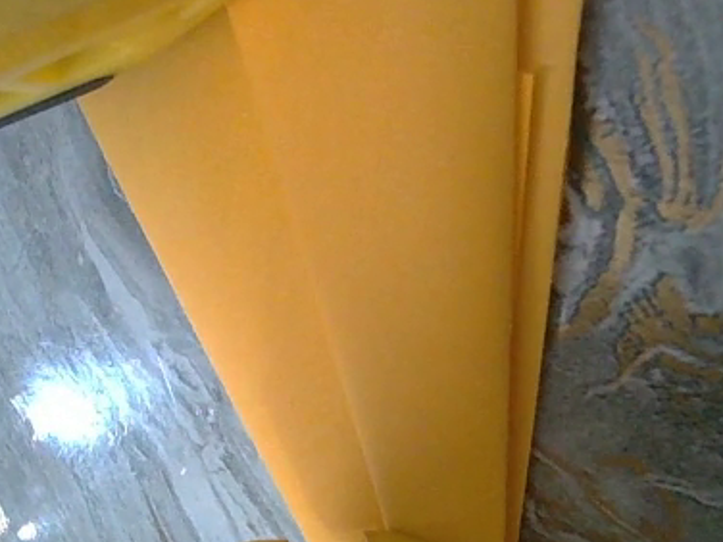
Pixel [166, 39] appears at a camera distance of 8 cm.
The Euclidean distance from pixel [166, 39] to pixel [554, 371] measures 5 cm.
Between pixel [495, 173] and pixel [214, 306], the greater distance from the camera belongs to pixel [214, 306].
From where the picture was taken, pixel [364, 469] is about 10 cm away.
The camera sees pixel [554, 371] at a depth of 7 cm.
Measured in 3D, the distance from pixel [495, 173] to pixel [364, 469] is 4 cm.
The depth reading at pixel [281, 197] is 9 cm.
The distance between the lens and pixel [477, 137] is 7 cm.
